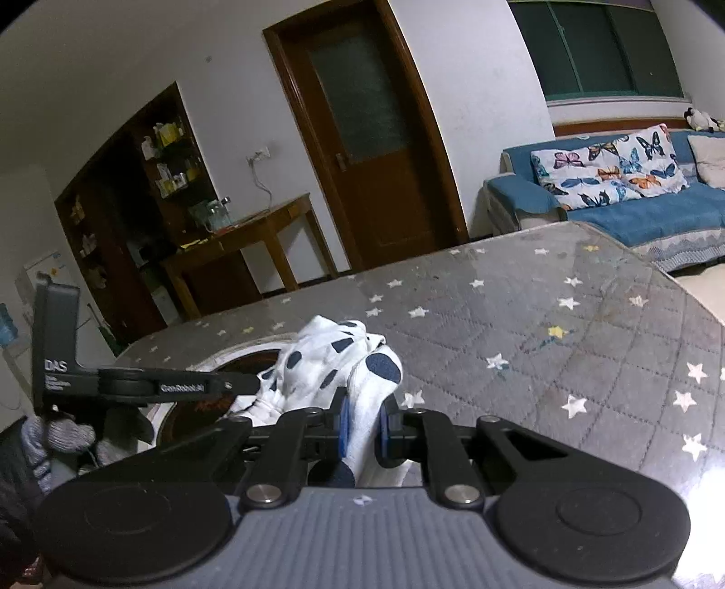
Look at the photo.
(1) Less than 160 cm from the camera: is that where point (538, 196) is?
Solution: yes
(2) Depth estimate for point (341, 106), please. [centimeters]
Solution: around 217.1 cm
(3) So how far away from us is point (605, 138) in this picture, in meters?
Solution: around 1.534 m
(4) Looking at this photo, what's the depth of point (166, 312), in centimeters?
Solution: around 353.1 cm
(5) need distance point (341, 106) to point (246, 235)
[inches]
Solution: around 52.6 in
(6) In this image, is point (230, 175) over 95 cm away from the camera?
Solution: yes
